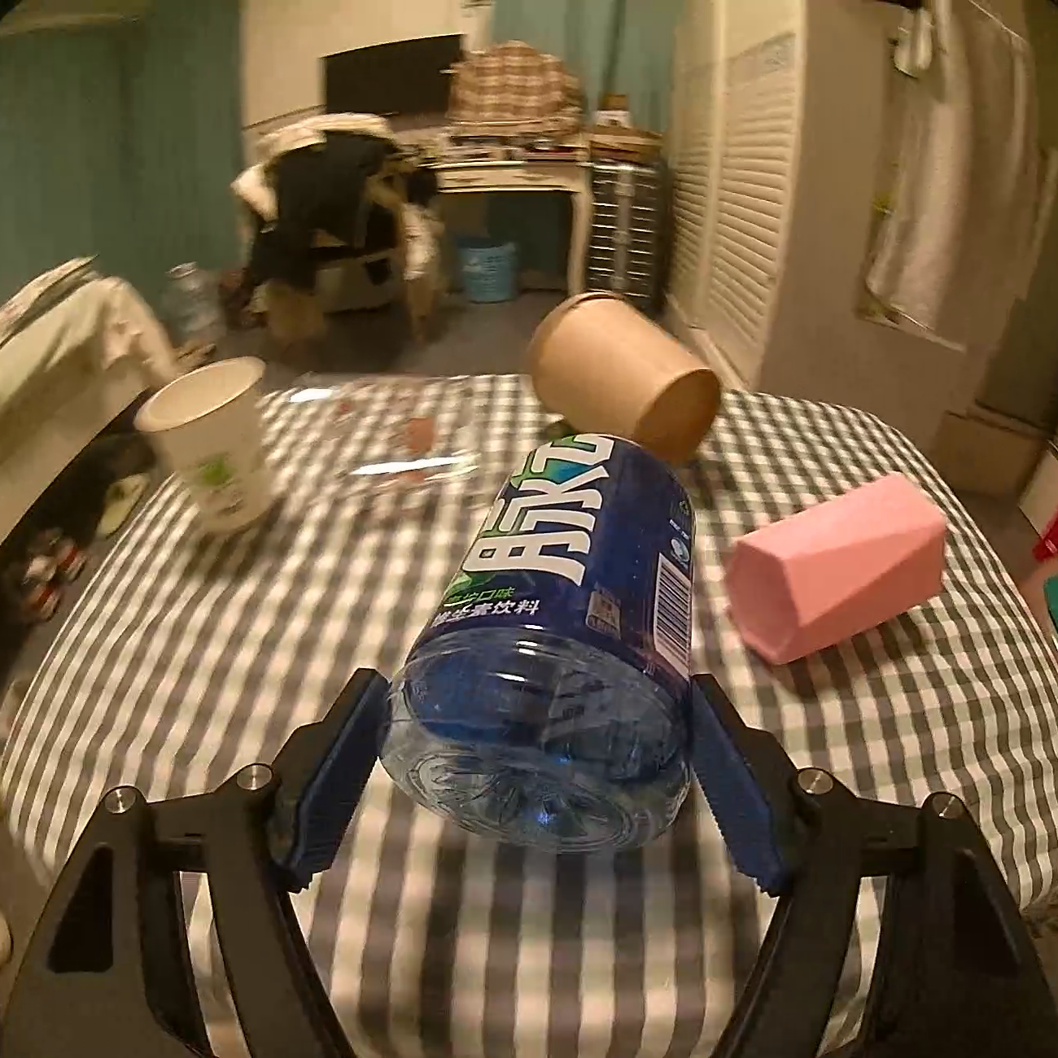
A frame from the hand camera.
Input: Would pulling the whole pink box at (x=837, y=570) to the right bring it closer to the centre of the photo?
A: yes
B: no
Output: B: no
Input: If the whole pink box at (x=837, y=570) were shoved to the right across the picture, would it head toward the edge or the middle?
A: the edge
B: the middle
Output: A: the edge
